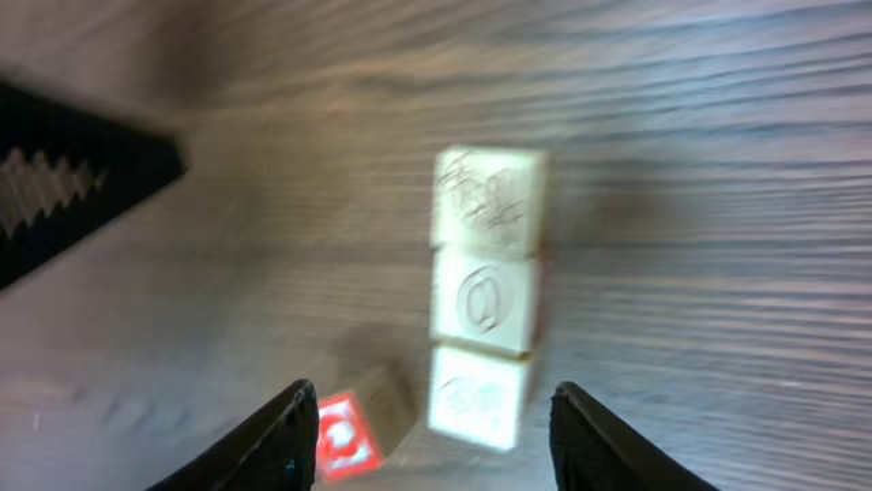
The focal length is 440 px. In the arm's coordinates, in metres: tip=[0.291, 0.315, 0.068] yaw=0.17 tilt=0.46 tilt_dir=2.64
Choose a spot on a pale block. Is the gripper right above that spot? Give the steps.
Pale block: pixel (485, 288)
Spot straight below the gripper: (485, 338)
Offset right in the image ≈ 0.000 m
Offset up in the image ≈ 0.015 m
Image right, in the arm's axes = (cos(yaw), sin(yaw)) = (cos(0.17), sin(0.17)) = (0.986, 0.169)
Image up, in the arm's axes = (-sin(yaw), cos(yaw)) = (-0.169, 0.986)
Move = offset right · image right + offset up · image up = 0.000 · (0.986, 0.169) + 0.015 · (-0.169, 0.986) = (-0.003, 0.015) m
Goal = tip + move = (0.291, 0.315) + (-0.003, 0.015) = (0.288, 0.330) m
Length of the move = √((-0.003)² + 0.015²) = 0.015 m
Lined up (within 0.02 m)? 0.015 < 0.02, so yes
